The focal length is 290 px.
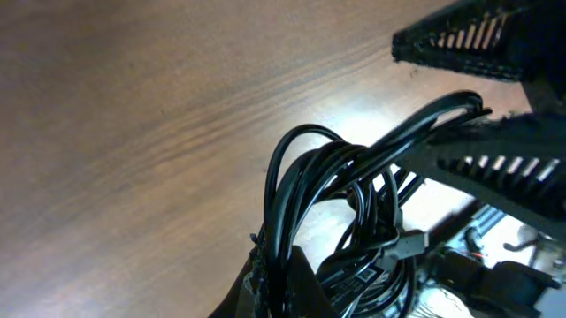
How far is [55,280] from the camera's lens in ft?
0.904

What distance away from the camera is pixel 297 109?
0.354 m

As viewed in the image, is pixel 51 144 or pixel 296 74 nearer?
pixel 51 144

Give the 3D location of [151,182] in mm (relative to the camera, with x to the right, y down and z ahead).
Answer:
(-138, 24, 298)

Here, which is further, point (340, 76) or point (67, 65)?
point (340, 76)

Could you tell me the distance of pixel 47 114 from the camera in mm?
255

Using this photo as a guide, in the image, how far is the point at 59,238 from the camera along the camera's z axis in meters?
0.272

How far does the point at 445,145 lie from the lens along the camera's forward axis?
0.352ft

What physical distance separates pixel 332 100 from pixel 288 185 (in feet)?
0.978

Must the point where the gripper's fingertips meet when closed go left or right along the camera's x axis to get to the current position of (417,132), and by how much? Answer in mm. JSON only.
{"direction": "right", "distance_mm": 52}

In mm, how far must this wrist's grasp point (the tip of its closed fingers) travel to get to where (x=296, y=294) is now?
32

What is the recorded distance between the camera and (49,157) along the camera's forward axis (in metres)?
0.260

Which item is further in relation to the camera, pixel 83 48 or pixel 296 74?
pixel 296 74

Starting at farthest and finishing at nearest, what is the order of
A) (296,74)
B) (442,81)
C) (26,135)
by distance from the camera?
(442,81) → (296,74) → (26,135)

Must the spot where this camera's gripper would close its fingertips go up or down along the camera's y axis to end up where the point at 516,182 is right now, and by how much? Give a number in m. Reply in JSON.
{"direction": "up", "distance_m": 0.024}

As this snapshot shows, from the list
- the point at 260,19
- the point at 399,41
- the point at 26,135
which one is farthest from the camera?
the point at 260,19

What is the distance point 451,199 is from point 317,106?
0.317 metres

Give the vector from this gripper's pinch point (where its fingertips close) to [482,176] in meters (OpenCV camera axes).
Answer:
(0.081, -0.027, 0.020)

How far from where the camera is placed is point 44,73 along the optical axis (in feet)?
0.821

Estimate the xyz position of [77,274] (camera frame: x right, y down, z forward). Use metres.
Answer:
(-0.205, 0.114, 0.282)

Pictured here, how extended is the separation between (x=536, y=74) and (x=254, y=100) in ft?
0.809

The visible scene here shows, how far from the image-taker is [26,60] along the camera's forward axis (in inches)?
9.62

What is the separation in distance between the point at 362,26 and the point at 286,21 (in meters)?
0.109

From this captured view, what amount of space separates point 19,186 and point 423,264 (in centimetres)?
52.0

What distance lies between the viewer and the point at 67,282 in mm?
280

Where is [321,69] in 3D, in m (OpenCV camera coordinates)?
(0.047, -0.113, 0.359)

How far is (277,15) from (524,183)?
0.963 ft
